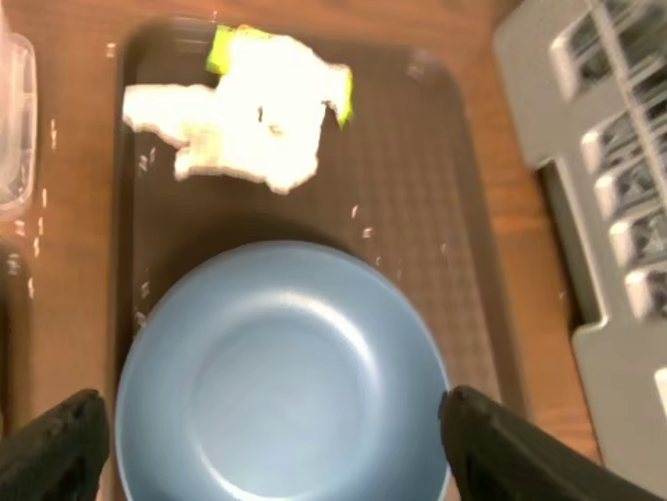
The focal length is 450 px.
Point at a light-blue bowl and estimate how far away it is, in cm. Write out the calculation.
Position in the image: (285, 380)
Edges: (124, 371), (443, 371)
Apparent span = 443 - 124 = 319 px
Physical span ≈ 19.8 cm
Distance = focal length · physical span / apparent span = 450 · 19.8 / 319 = 27.9 cm
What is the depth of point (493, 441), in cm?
7.6
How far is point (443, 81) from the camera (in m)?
0.431
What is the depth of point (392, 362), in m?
0.314
